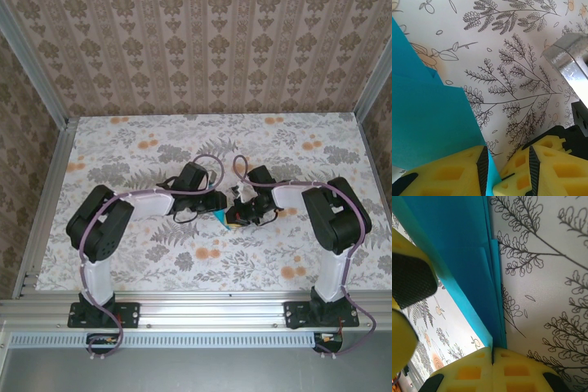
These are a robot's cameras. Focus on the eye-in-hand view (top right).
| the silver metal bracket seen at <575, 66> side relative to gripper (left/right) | Right |
